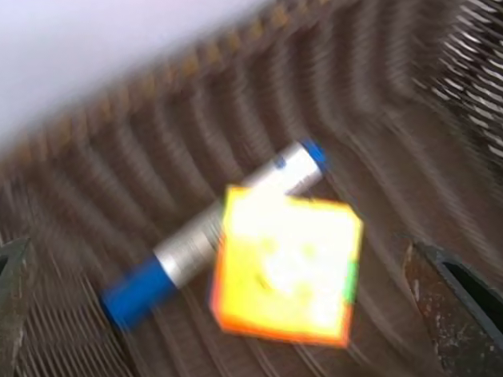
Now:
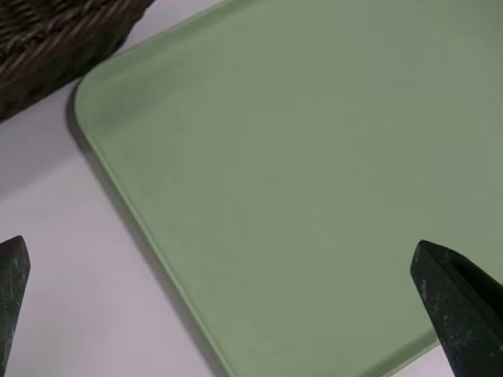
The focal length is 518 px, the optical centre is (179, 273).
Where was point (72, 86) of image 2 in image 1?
hidden
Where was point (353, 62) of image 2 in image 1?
out of view
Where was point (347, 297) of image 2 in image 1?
out of view
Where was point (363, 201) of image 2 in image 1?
out of view
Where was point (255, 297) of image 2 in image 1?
out of view
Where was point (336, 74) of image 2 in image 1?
out of view
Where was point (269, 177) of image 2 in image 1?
out of view
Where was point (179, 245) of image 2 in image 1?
out of view
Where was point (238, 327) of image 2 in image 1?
out of view
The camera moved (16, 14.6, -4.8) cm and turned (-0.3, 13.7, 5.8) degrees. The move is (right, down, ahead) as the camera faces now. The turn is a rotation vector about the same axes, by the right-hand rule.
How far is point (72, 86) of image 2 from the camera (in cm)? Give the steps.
Match in image 1: hidden, so can't triangulate
Depth ≈ 35.6 cm
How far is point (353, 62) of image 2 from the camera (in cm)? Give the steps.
Match in image 1: out of view, so can't triangulate
Depth ≈ 36.1 cm
